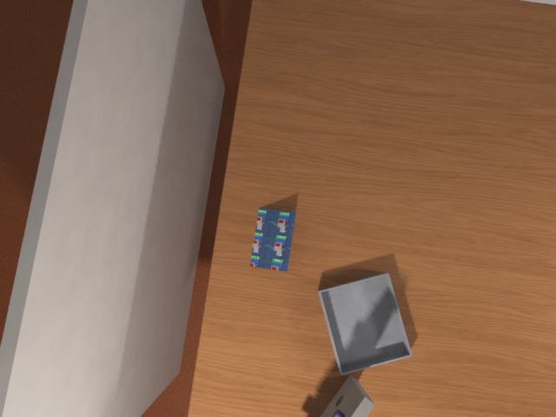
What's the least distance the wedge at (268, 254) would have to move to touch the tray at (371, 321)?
0.077 metres
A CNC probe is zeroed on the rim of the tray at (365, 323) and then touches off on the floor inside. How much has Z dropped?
0.027 metres
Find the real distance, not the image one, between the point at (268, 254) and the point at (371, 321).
0.261 metres
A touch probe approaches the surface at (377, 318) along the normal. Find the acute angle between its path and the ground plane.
90°
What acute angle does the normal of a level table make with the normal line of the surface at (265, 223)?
19°
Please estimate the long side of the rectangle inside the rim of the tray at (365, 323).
0.167 metres
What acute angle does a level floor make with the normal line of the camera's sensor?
83°
